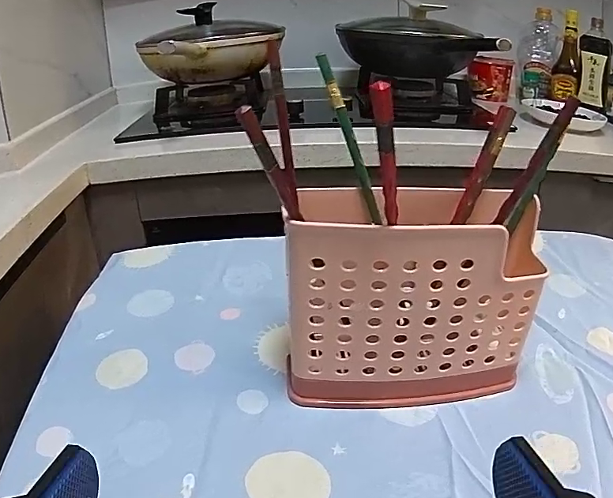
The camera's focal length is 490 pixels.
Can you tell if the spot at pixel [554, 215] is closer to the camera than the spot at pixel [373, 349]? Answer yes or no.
No.
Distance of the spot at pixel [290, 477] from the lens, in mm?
285 millimeters.
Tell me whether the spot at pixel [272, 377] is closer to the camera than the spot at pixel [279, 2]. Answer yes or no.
Yes.
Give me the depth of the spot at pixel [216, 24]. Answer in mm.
933 millimeters.
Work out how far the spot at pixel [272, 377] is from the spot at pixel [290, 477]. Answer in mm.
99 millimeters.
